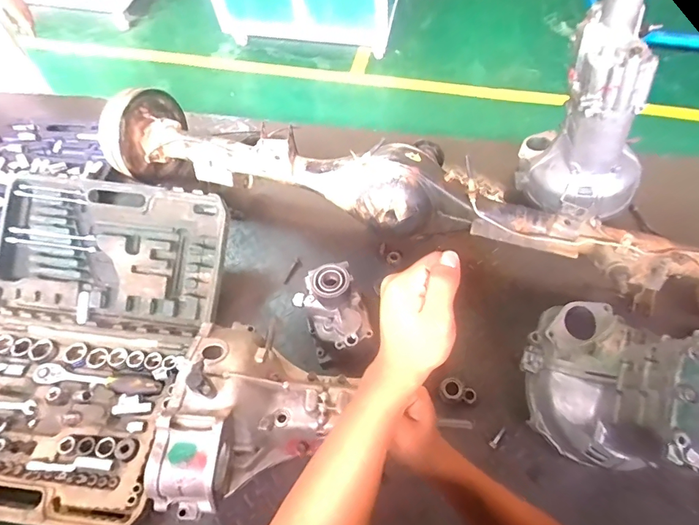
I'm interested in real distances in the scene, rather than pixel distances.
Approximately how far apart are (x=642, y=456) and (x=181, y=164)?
4.037 ft

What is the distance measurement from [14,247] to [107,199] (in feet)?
0.741

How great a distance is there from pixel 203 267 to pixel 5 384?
412 mm

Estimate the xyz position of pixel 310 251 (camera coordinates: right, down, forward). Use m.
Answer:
(-0.093, -0.029, 1.040)

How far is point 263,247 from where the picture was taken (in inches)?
41.78

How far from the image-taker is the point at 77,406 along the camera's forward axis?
0.824 meters

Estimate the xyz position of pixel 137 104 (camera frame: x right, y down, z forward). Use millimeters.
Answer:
(-500, -378, 1038)

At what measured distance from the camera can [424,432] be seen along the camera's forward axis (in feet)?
1.313

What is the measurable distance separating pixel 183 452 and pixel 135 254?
0.506m

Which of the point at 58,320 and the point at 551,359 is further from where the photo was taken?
the point at 58,320

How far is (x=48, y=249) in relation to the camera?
3.074ft

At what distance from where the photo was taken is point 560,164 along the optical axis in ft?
3.158

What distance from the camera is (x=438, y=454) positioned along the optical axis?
16.03 inches

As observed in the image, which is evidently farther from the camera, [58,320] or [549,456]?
[58,320]

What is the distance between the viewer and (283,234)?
107.5 cm

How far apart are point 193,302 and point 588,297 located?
88.8 cm

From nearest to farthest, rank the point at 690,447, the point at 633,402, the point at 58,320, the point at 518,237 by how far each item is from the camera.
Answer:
the point at 690,447, the point at 633,402, the point at 518,237, the point at 58,320

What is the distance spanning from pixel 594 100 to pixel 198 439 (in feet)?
3.143

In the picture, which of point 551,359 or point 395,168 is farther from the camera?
point 395,168

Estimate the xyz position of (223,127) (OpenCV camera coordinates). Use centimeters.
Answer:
(-37.9, -41.2, 129.8)

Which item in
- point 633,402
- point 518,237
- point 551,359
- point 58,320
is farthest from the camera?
point 58,320

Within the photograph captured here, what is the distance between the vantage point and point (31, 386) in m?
0.851

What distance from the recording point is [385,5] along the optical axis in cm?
250.2
